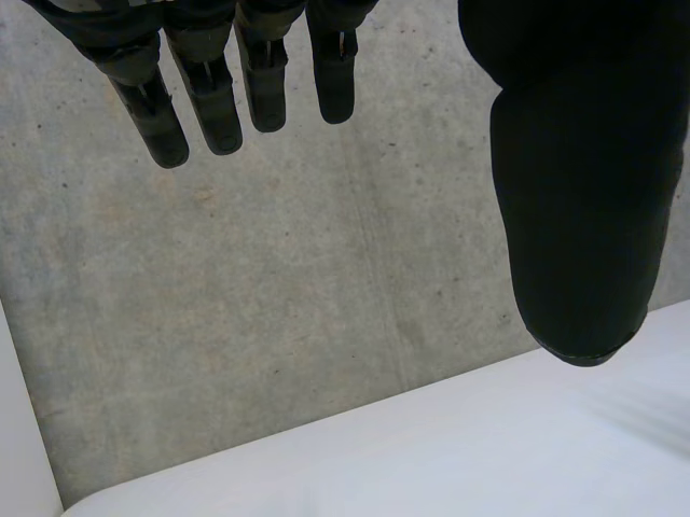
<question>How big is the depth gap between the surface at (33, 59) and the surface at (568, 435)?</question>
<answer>107 mm</answer>
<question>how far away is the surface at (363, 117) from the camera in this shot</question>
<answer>722 mm</answer>
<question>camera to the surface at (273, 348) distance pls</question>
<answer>701 mm</answer>
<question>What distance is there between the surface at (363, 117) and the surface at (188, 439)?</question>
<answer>607 mm</answer>
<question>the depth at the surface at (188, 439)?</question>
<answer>678 mm</answer>
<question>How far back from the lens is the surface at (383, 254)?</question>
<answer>733 mm</answer>
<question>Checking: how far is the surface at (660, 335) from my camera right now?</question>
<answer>717 mm</answer>
